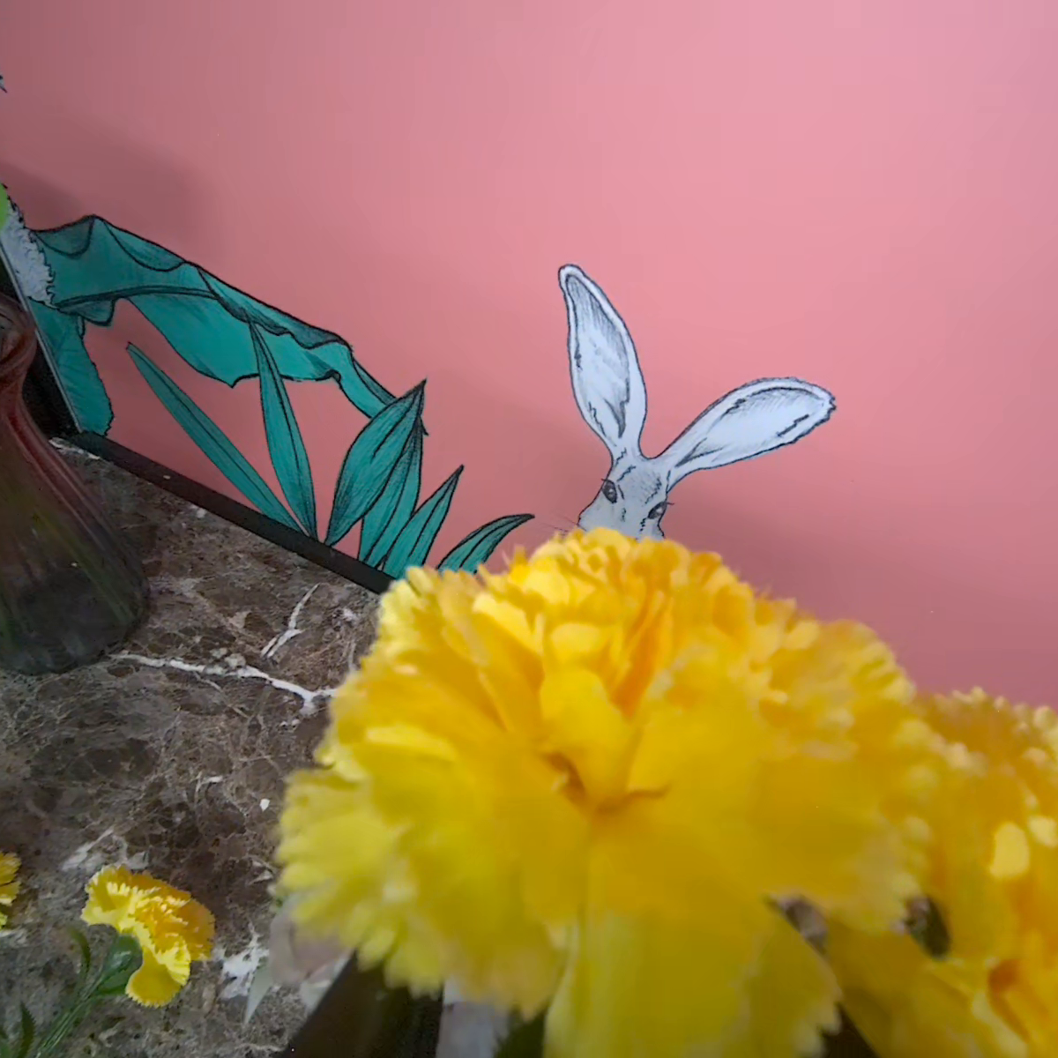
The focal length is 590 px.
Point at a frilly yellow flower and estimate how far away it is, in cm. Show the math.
Position in the image: (135, 905)
Opposite edges: (88, 886), (189, 970)
Size in the image = √((189 - 88)² + (970 - 886)²) = 131 px
True size ≈ 6.2 cm
Distance = focal length · true size / size in the image = 590 · 6.2 / 131 = 27.9 cm
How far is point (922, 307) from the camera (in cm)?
28.3
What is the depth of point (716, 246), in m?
0.30
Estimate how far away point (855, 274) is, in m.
0.28
